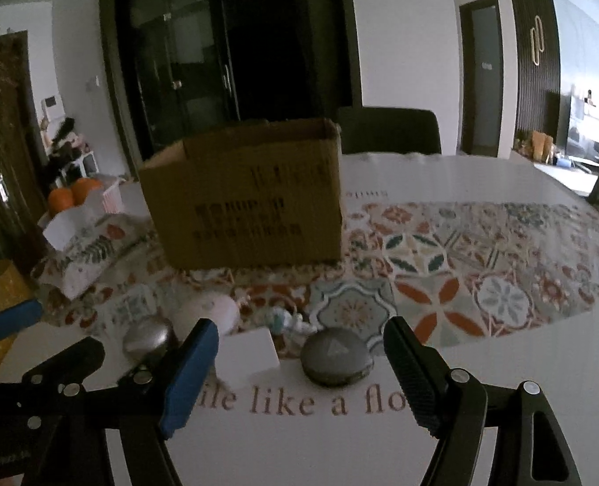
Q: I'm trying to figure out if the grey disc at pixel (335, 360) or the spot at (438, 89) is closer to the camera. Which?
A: grey disc at pixel (335, 360)
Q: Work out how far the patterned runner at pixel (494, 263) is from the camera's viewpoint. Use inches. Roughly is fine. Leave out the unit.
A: 11
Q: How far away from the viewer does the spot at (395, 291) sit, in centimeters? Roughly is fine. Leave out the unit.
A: 28
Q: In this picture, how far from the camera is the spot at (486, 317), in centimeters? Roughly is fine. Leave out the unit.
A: 23
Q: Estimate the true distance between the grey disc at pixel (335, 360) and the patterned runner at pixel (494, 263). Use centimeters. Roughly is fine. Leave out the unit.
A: 26
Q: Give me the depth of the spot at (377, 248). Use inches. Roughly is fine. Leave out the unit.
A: 14
